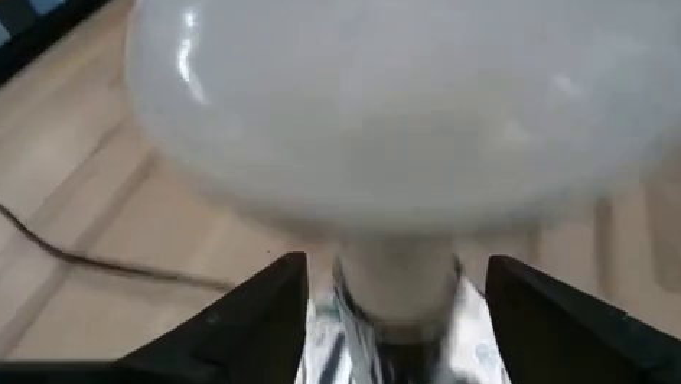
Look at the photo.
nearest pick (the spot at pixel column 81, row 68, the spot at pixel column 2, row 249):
the spot at pixel column 2, row 249
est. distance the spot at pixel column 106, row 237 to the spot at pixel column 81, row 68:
220 mm
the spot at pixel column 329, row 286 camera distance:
244 mm
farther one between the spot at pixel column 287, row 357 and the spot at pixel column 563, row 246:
the spot at pixel column 563, row 246
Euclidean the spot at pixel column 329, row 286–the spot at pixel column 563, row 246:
128 mm
